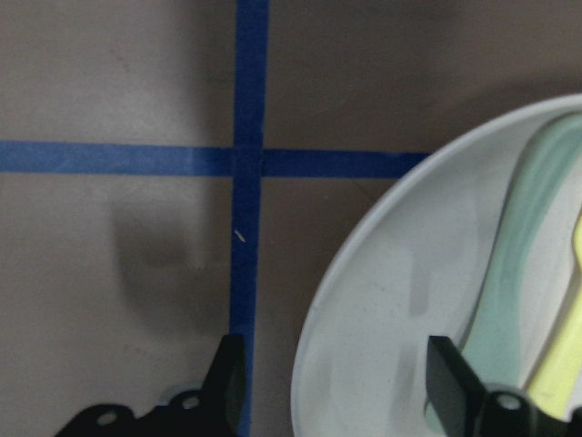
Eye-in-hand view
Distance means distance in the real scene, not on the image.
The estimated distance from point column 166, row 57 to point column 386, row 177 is nine centimetres.
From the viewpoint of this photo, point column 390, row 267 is seventeen centimetres away.
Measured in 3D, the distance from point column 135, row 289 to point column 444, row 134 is thirteen centimetres.
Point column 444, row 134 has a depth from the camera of seventeen centimetres.
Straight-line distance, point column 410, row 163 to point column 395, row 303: six centimetres.
